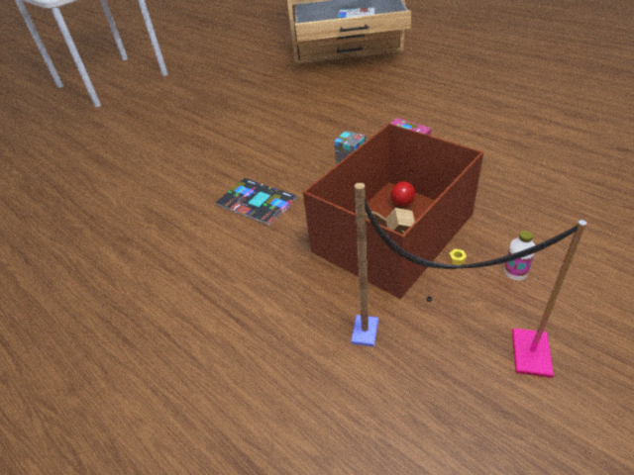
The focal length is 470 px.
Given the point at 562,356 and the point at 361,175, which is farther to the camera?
the point at 361,175

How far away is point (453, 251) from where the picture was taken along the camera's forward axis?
50.41 inches

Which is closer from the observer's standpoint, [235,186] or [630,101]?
[235,186]

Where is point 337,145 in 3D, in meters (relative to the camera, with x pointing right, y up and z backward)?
(0.061, 0.274, -1.413)

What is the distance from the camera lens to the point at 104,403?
1066 millimetres

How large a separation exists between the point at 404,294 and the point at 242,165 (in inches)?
32.17

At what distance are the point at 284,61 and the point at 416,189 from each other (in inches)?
48.38

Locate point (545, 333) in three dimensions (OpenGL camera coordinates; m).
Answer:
(0.521, -0.220, -1.075)

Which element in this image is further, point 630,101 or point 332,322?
point 630,101

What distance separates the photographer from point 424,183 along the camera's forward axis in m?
1.460

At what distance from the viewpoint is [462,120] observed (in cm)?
180.7

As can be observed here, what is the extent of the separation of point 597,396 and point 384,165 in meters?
0.843

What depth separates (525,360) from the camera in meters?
1.031

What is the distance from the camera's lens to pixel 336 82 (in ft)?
7.023

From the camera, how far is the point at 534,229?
4.410 ft

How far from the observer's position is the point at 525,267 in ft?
3.882

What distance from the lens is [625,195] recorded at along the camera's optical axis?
141.2 centimetres

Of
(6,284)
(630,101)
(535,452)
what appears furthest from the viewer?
(630,101)

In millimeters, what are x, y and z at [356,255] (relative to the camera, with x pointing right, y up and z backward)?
(101, -47, -1220)

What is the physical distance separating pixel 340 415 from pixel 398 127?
32.73 inches

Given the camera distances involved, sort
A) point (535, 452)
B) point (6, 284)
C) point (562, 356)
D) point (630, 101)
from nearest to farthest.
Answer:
point (535, 452) → point (562, 356) → point (6, 284) → point (630, 101)

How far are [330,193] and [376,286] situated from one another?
28.6cm

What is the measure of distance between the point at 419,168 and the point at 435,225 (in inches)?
12.05
